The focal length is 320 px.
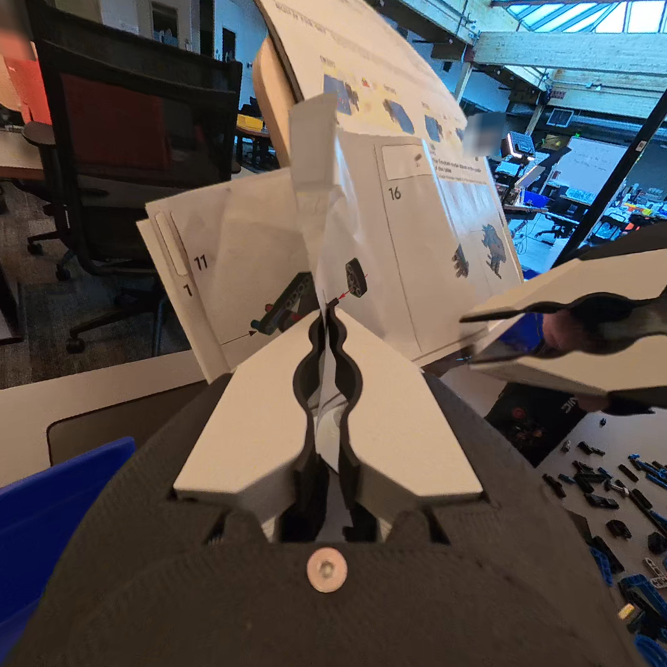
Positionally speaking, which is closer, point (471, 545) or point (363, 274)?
point (471, 545)

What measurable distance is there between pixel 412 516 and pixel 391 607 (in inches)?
0.64

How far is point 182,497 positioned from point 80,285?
2.169 meters

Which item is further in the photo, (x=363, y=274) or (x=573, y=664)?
(x=363, y=274)

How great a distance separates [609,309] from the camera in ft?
0.590

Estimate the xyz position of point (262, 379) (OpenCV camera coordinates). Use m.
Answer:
(-0.020, 0.013, 0.092)

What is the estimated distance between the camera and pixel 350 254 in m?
0.157

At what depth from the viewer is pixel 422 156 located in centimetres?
19.9

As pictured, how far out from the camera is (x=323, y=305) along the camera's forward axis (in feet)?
0.432

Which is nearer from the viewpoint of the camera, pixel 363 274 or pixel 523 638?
pixel 523 638

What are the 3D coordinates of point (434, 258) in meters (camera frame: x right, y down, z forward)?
(0.061, -0.044, 0.197)

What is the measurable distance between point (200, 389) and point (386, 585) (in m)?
0.368

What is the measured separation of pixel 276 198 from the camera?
15.8 cm

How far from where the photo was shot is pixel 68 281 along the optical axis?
1741 mm

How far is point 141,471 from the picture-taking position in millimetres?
66

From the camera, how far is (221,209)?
0.484 feet

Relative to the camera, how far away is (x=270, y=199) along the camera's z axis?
0.515 feet

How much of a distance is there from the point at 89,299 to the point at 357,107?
1916 mm

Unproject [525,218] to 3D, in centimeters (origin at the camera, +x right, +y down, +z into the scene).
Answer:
(205.3, -122.8, 354.2)

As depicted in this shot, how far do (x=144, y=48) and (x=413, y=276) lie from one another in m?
1.031

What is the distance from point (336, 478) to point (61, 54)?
3.420 ft
